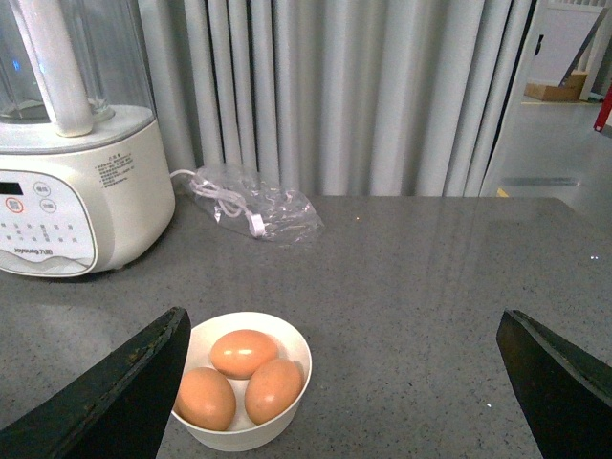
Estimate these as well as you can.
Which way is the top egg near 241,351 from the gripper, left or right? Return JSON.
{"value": "left"}
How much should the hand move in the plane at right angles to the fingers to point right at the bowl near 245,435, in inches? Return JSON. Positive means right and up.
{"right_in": -2.0, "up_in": -7.0}
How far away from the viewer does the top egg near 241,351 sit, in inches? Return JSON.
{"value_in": 12.6}
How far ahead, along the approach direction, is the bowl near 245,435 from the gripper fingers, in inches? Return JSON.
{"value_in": 3.1}
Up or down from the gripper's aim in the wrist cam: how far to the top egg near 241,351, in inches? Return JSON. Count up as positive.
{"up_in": -6.9}
